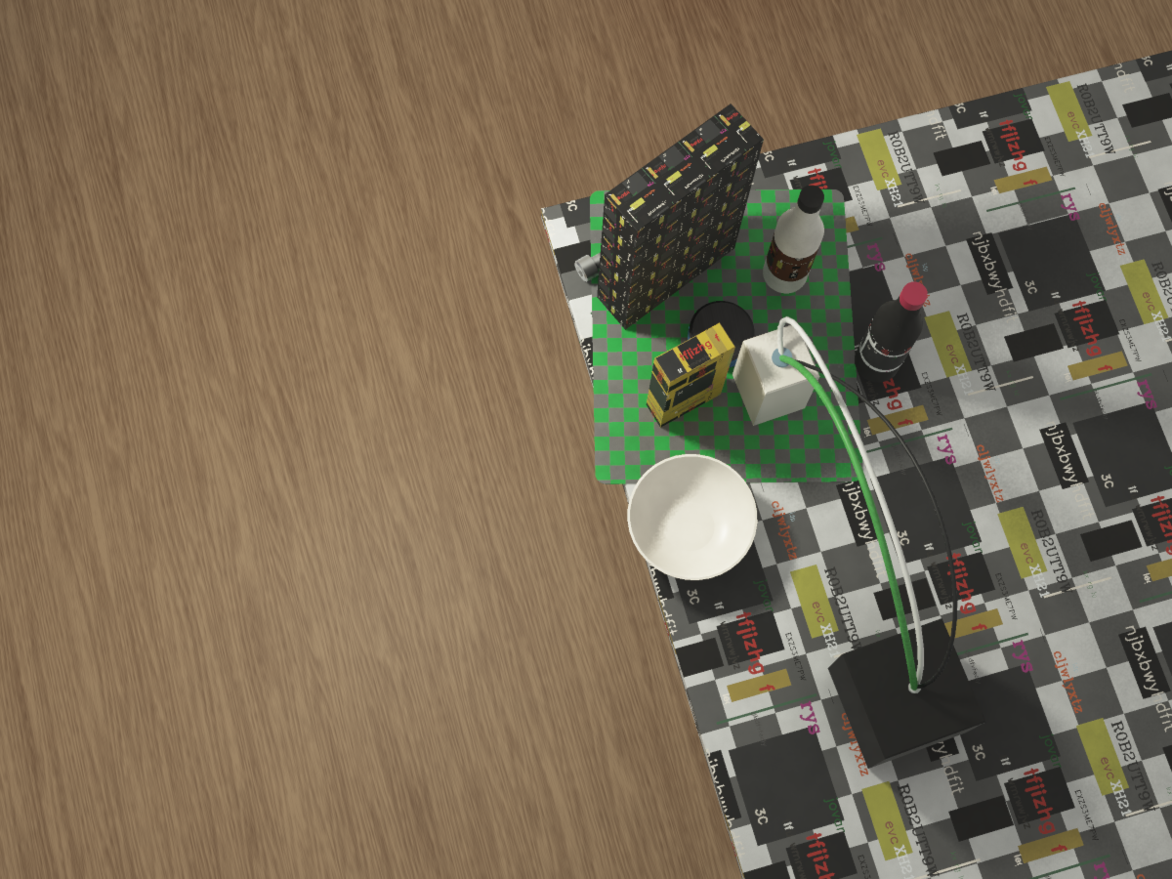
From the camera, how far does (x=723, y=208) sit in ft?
6.56

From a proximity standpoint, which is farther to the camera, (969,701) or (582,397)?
(582,397)

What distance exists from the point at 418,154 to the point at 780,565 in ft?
4.86

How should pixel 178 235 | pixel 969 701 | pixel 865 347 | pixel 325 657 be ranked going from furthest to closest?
pixel 178 235 → pixel 325 657 → pixel 865 347 → pixel 969 701

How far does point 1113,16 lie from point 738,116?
1.78 m

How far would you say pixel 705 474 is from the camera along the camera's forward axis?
2.06 meters

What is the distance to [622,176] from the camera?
3209 millimetres

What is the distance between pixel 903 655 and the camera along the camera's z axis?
1.91 metres

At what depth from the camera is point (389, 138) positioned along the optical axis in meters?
3.22

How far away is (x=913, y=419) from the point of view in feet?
6.95

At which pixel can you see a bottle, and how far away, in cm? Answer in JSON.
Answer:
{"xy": [795, 242], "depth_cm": 202.3}

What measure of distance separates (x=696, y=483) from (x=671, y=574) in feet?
0.45

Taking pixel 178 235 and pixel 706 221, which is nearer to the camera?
pixel 706 221

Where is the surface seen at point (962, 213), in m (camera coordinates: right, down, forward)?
(0.511, -0.307, 2.206)

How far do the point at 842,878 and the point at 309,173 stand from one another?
184.1 centimetres

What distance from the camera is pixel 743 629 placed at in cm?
202.9

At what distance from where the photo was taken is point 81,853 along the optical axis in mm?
2803

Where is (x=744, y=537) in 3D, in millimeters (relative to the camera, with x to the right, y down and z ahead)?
(198, 123, 2031)
